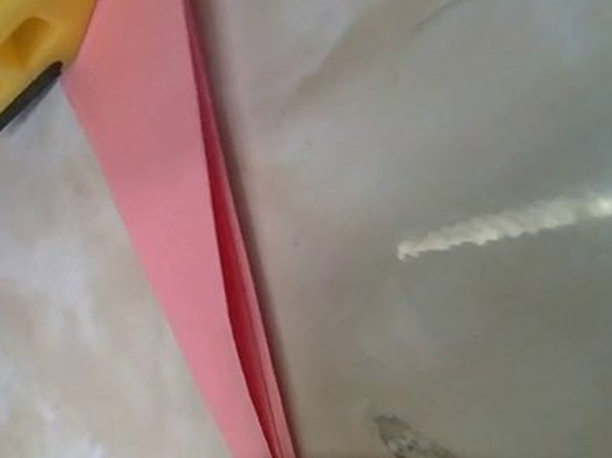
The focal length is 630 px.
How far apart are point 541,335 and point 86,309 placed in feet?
0.288

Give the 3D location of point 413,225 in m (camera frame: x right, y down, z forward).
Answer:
(0.012, 0.000, 0.073)

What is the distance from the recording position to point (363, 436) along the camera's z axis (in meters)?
0.080

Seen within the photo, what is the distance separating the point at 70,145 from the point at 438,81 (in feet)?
0.248

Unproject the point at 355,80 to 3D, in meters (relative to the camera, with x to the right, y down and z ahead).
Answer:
(0.006, -0.017, 0.076)

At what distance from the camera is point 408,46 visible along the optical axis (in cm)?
7.1

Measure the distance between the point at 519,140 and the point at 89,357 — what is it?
0.093 metres

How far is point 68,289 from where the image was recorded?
0.124 meters

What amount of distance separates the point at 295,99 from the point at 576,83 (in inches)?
1.33

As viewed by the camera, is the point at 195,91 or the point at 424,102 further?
the point at 195,91

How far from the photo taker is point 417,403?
0.243 ft

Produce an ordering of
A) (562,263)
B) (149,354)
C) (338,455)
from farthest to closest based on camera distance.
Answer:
1. (149,354)
2. (338,455)
3. (562,263)

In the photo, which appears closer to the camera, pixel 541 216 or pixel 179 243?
pixel 541 216

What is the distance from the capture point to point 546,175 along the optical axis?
0.063m

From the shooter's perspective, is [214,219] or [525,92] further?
[214,219]

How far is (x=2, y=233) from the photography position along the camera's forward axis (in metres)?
0.141

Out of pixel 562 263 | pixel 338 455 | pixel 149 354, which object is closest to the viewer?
pixel 562 263

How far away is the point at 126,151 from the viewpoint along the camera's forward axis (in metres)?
0.104

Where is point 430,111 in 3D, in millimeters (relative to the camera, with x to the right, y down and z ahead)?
(13, -13, 70)

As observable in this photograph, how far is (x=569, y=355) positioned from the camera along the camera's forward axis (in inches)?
2.46

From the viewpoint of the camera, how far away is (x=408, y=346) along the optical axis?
7.4cm

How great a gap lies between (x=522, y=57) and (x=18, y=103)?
84 millimetres
